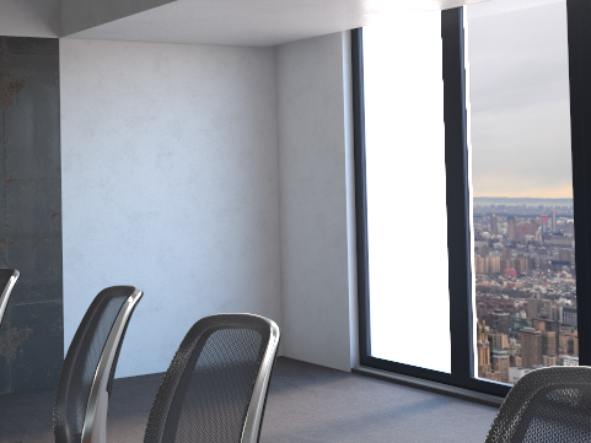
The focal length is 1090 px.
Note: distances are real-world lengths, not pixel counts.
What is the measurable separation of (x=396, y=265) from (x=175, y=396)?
17.1ft

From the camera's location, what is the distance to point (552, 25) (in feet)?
21.2

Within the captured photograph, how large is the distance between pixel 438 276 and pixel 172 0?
104 inches

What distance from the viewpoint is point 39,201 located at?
7951 mm

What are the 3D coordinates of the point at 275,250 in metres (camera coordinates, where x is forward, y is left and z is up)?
(9.03, 0.16, -0.24)

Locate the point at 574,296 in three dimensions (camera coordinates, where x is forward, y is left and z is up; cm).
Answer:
(645, -165, -44)

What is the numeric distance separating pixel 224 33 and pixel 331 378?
264 centimetres

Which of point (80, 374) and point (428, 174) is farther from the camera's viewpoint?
point (428, 174)

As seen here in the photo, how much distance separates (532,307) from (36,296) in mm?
3539

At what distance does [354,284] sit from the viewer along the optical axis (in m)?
8.27

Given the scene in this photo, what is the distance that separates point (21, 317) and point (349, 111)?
2.82m

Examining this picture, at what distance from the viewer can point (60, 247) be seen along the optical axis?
26.4ft

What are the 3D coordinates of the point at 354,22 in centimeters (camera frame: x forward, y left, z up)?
(748, -41, 138)

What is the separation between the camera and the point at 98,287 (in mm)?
8216

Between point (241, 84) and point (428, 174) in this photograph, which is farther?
point (241, 84)

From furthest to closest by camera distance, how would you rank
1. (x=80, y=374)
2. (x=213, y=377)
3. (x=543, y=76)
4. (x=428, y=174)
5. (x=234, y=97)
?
(x=234, y=97) → (x=428, y=174) → (x=543, y=76) → (x=80, y=374) → (x=213, y=377)

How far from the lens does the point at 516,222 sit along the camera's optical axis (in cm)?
683

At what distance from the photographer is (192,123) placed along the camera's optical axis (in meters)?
8.59

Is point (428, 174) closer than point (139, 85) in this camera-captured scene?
Yes

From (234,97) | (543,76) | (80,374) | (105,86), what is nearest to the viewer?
(80,374)

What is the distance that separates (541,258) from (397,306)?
151cm

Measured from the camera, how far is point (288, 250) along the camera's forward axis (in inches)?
352

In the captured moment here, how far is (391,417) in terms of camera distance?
6.75 meters
